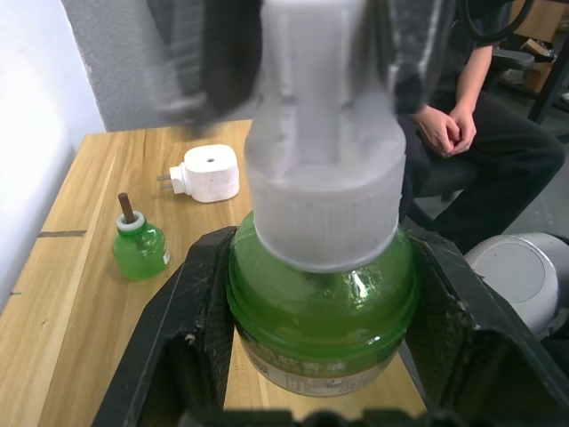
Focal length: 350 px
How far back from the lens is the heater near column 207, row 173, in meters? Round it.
About 0.36 m
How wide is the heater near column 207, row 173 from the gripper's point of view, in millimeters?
About 75 mm
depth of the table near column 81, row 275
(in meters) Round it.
About 0.30 m
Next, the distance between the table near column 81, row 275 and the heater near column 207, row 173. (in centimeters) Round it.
About 15 cm
